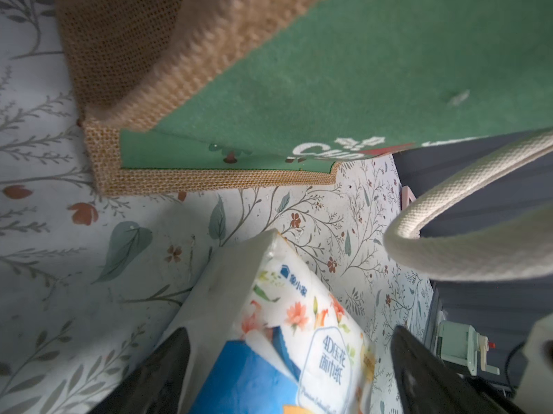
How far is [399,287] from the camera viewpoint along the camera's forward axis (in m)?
0.405

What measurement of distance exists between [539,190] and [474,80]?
1.937ft

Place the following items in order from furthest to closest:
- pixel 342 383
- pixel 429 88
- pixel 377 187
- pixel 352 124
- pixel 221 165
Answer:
pixel 377 187 > pixel 221 165 > pixel 342 383 > pixel 352 124 > pixel 429 88

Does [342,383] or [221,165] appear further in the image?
[221,165]

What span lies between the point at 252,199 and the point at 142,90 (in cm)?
14.3

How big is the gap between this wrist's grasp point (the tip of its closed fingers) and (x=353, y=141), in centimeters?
8.3

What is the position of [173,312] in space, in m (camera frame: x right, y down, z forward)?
(-0.062, 0.060, 0.145)

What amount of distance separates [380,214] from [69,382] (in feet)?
1.357

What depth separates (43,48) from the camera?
0.413 ft

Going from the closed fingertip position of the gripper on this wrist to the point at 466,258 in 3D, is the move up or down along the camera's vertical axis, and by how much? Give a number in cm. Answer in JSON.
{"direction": "up", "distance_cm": 3.6}

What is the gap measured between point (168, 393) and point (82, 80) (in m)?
0.146

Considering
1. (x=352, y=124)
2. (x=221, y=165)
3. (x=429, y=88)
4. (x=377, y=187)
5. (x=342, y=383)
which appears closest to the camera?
(x=429, y=88)

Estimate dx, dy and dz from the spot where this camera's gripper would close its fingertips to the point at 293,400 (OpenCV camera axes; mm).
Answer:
(2, 28, 5)

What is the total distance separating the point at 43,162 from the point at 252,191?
12.8 centimetres

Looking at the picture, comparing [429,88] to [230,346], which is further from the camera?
[230,346]

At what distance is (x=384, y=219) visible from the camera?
42.0 centimetres

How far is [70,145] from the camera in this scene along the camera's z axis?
0.126 m

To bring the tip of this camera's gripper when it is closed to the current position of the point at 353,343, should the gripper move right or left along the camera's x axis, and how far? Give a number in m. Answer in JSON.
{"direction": "right", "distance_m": 0.040}

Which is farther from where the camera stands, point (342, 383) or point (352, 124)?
point (342, 383)

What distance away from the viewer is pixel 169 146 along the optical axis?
0.482 feet

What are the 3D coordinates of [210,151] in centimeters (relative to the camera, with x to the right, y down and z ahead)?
(-4.7, -3.7, 17.0)

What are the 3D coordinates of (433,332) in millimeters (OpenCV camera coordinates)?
(351, 261, 498)

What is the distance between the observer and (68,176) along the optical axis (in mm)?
123

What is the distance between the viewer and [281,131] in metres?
0.100

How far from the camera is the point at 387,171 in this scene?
487mm

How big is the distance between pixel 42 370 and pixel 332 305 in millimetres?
134

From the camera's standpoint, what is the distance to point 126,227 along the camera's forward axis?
0.136 metres
